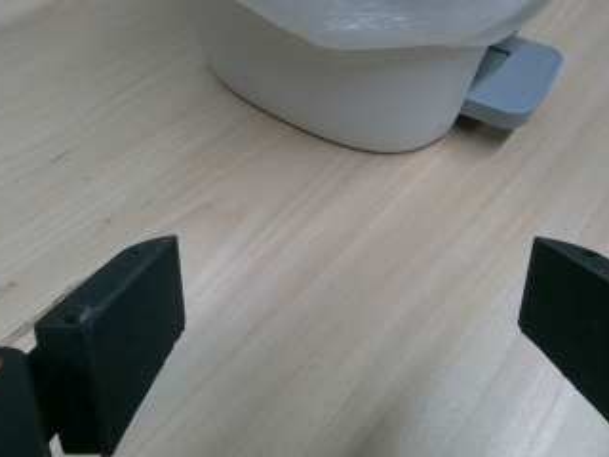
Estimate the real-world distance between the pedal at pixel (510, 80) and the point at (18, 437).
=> 0.242 metres
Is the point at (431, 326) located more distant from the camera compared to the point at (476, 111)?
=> no
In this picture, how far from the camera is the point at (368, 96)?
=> 0.192 metres
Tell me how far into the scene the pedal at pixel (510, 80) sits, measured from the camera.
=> 0.215 metres
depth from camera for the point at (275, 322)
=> 0.174 metres
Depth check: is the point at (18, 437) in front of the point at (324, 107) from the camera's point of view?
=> yes
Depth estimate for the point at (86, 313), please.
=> 0.066 metres
